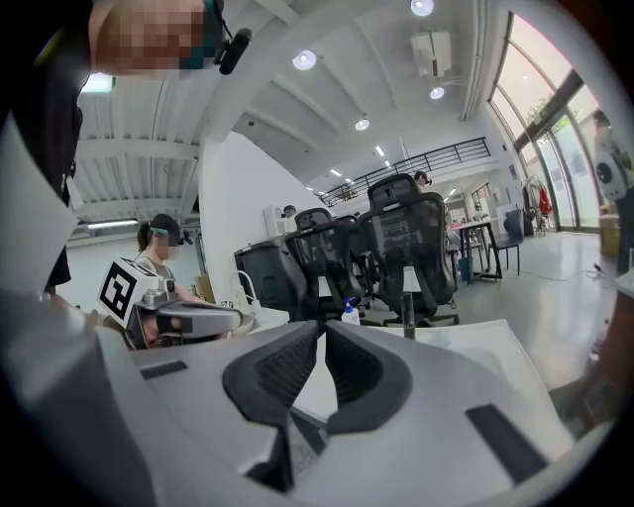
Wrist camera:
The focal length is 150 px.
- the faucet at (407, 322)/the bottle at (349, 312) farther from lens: the bottle
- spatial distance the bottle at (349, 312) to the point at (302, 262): 28 in
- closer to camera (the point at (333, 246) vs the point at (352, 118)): the point at (333, 246)
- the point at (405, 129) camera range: 161 in
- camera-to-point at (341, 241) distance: 40 in
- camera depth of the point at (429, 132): 146 in
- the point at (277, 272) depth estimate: 49 in
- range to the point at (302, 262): 46 in
